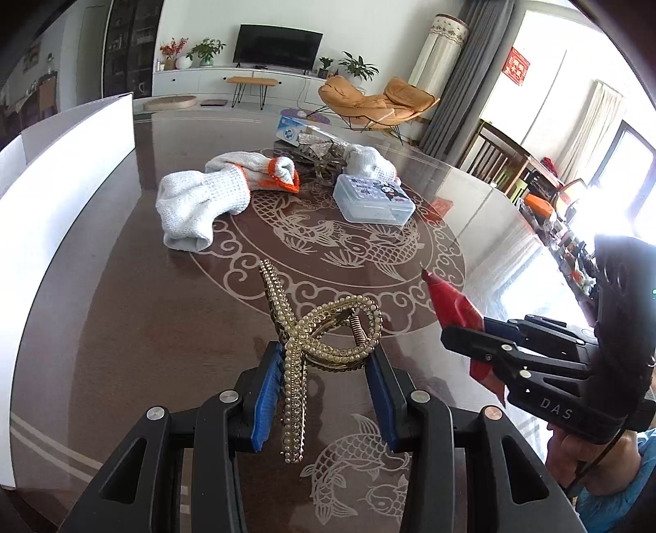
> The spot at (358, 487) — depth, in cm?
12.3 centimeters.
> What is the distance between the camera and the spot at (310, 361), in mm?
107 millimeters.
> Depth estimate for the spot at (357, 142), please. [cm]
47.3 centimeters.
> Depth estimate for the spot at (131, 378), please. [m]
0.125 meters.
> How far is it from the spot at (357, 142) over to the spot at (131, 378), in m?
0.543 meters.
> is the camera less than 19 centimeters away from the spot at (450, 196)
No.
